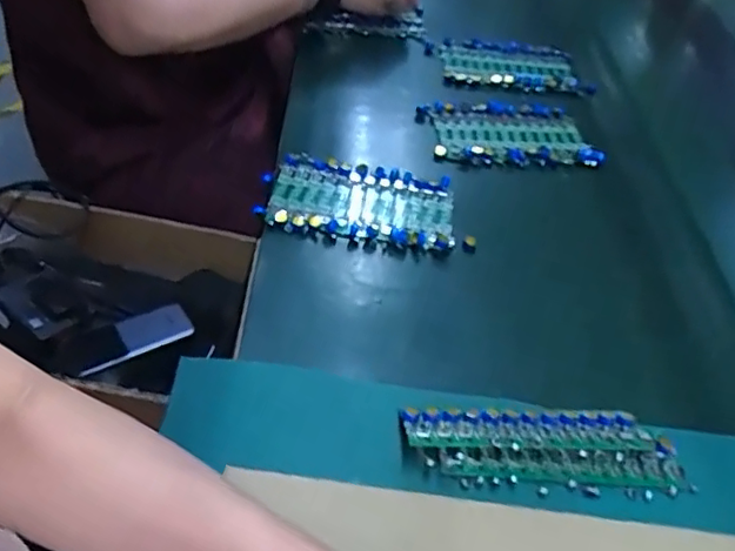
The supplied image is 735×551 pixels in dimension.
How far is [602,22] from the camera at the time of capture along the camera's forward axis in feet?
3.598

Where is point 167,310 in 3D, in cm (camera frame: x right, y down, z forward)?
(-21.4, 3.8, 72.4)

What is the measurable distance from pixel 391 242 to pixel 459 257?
0.060 meters

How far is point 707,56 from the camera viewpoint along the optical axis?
40.67 inches

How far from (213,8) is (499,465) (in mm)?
533

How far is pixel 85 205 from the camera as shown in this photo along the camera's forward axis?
73.7 centimetres

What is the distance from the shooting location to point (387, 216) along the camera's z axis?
0.590m

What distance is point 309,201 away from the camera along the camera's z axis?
0.602m

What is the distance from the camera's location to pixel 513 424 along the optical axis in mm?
442

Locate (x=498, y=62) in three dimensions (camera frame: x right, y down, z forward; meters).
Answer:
(0.158, -0.258, 0.824)

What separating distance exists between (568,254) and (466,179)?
0.396 ft

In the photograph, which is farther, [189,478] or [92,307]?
[92,307]

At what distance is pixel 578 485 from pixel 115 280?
1.825ft

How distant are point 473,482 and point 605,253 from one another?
0.996 ft

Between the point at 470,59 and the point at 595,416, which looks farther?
the point at 470,59

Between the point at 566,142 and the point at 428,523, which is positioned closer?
the point at 428,523

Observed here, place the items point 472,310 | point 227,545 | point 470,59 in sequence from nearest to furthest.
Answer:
point 227,545 → point 472,310 → point 470,59

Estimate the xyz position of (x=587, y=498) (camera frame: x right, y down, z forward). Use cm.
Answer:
(13.9, 14.1, 42.8)

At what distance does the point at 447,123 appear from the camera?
28.39 inches

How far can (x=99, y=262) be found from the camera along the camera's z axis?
765 millimetres

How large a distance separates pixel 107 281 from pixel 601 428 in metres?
0.563

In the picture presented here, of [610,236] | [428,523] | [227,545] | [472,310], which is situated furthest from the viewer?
[610,236]

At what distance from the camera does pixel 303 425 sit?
0.457 m
